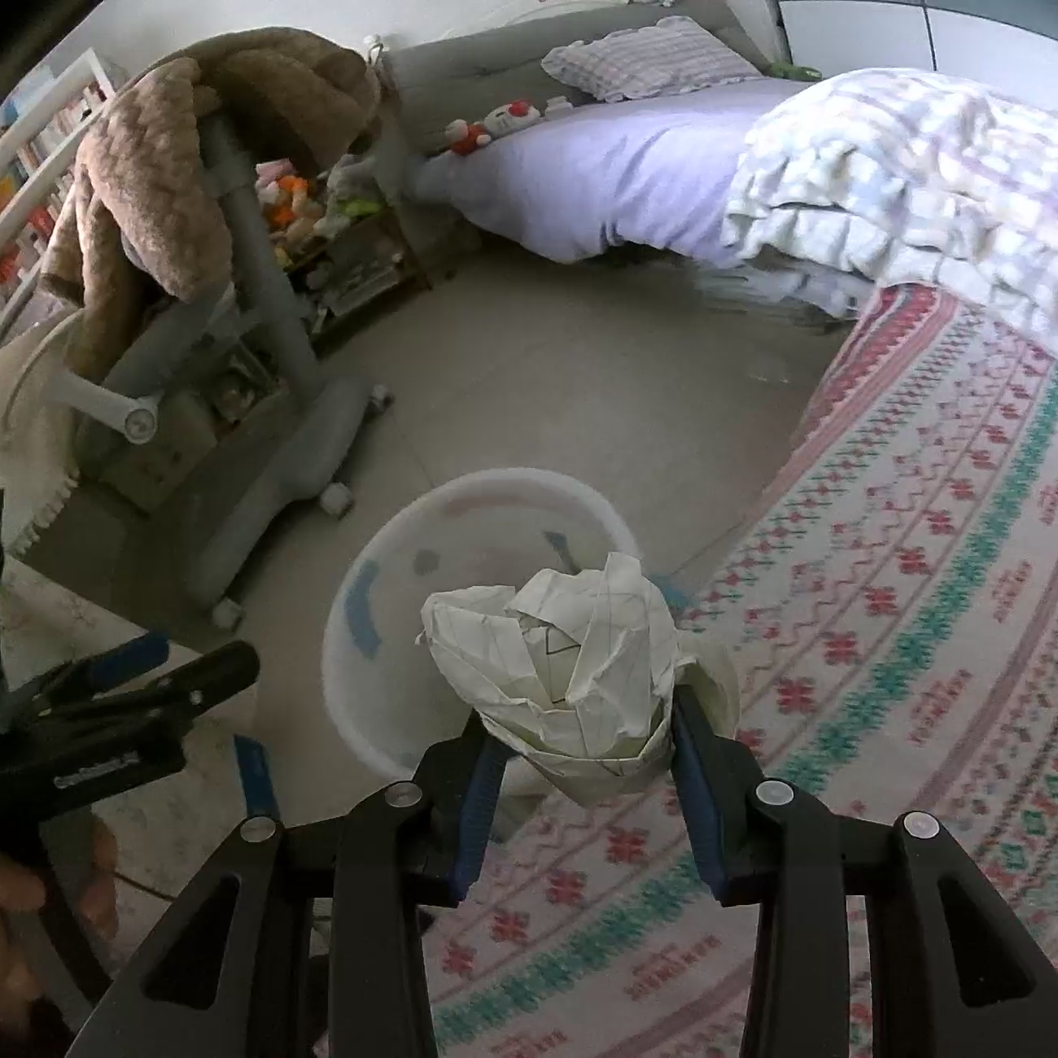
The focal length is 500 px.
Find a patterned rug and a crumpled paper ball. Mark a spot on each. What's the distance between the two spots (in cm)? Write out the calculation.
Patterned rug: at (950, 652), depth ≈ 16.4 cm
Crumpled paper ball: at (567, 666), depth ≈ 10.7 cm
Offset in the image plane ≈ 15.2 cm
Depth offset = 16.4 − 10.7 = 5.7 cm
Total distance = √(offset in the image plane² + depth offset²) = √(15.2² + 5.7²) = 16.2 cm
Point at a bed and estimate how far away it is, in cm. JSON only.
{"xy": [746, 163], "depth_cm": 35.2}
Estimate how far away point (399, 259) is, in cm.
124.6
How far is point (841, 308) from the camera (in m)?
0.42
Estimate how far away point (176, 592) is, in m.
0.85
